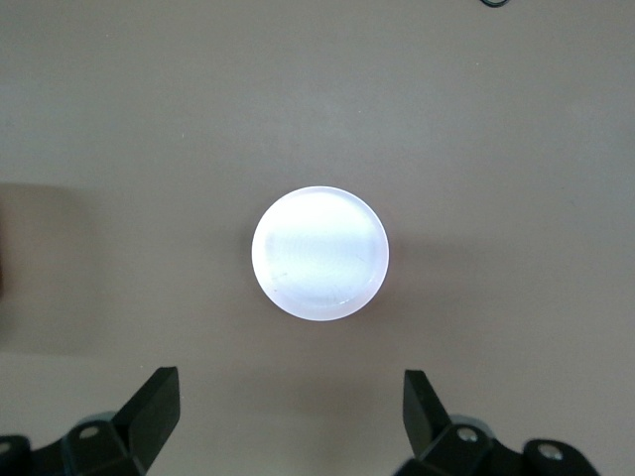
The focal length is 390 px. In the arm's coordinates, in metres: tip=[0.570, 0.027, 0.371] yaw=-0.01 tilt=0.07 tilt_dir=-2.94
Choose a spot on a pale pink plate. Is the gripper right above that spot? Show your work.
Pale pink plate: pixel (319, 252)
Going straight down, the gripper lands at: (326, 248)
Error right in the image: about -0.009 m
Error up in the image: about -0.006 m
Image right, in the arm's axes = (cos(yaw), sin(yaw)) = (cos(-0.01), sin(-0.01)) = (1.000, -0.010)
Image up, in the arm's axes = (-sin(yaw), cos(yaw)) = (0.010, 1.000)
Move = error right * image right + error up * image up = -0.009 * (1.000, -0.010) + (-0.006) * (0.010, 1.000) = (-0.009, -0.006) m
New position = tip + move = (0.570, 0.027) + (-0.009, -0.006) = (0.561, 0.021) m
Distance to move = sqrt((-0.009)^2 + (-0.006)^2) = 0.011 m
Lined up (within 0.02 m)? 0.011 < 0.02, so yes
